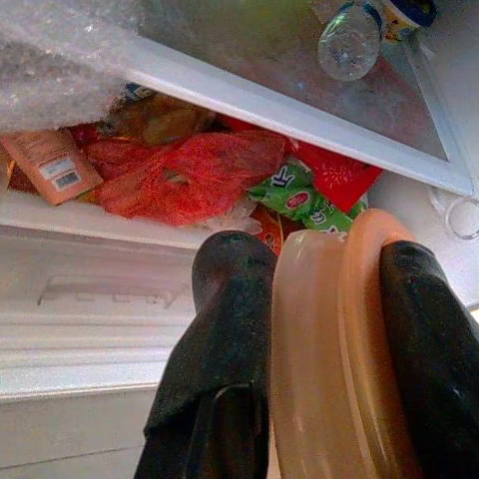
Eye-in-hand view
Q1. With only rightward moves allowed in the camera's view, which of the barcode @ [69, 179] or the small green packet @ [288, 194] should be moved to close the gap between them?
(A) the barcode
(B) the small green packet
A1. A

Q2. Which side edge of the image does the barcode @ [69, 179] manage to be nearer to than the small green packet @ [288, 194], left or right?
(A) left
(B) right
A2. A

